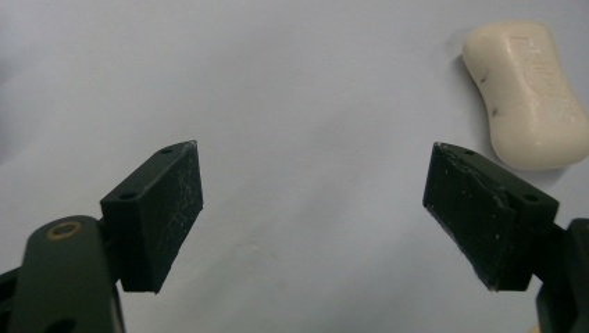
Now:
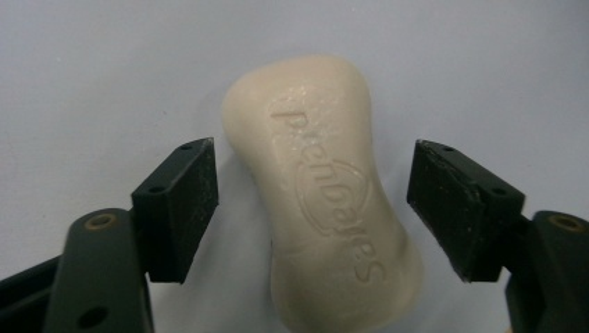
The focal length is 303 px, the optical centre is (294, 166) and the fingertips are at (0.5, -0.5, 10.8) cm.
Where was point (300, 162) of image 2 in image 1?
[527, 60]
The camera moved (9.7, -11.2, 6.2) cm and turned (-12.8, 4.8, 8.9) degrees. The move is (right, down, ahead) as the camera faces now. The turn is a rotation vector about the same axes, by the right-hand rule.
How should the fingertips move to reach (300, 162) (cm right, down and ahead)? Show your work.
Same point in image 1: (527, 60)
Lens distortion: small
Without the rotation = (527, 60) rotated by (12.8, -4.8, -8.9) degrees = (489, -51)
Shift in y = -51 - 162 = -213 px
Pixels from centre = -51 - 166 = -217 px
Depth = (focal length * move down - pixels from centre * move ahead) / shift = (303 * (-11.2) - (-217) * 6.2) / (-213) = (-3393.6 - (-1345.4)) / (-213) = -2048.2 / (-213) = 9.6 cm
Right of the camera = (x - centre x) * depth / focal length = (300 - 294) * 9.6 / 303 = 0.2 cm
Down from the camera = (y - centre y) * depth / focal length = (162 - 166) * 9.6 / 303 = -0.1 cm
From the fingertips = (right, down, depth) - fingertips = (0.2, -0.1, 9.6) - (0.5, -0.5, 10.8) = (-0.3, 0.4, -1.2) cm
Is that point where the fingertips would close? yes
